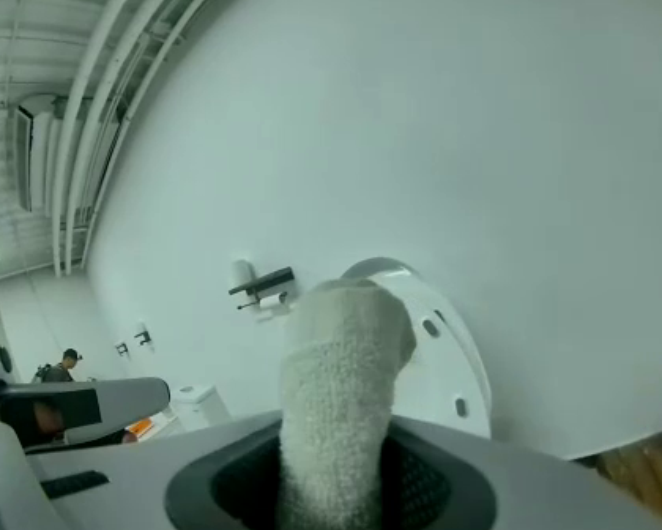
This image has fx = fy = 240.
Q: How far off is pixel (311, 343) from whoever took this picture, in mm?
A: Approximately 80 millimetres.
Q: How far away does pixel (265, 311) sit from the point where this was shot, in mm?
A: Approximately 1001 millimetres.
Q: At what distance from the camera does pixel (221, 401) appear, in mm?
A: Approximately 933 millimetres.
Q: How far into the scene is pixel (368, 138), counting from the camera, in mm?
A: Approximately 699 millimetres.
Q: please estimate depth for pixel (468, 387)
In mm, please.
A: Approximately 458 millimetres.
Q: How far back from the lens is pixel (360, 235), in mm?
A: Approximately 755 millimetres.
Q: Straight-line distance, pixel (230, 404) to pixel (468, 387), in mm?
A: Approximately 1438 millimetres.
